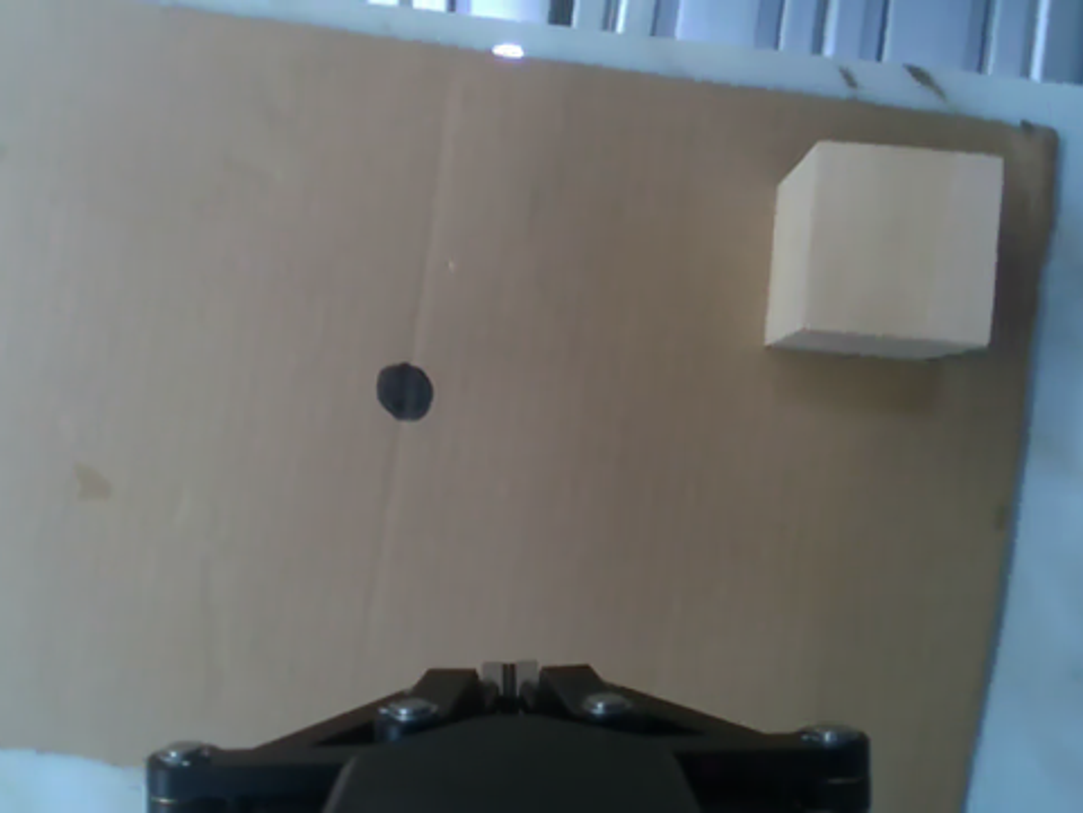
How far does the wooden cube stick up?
6.3 centimetres.

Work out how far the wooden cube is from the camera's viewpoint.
32.0 centimetres.

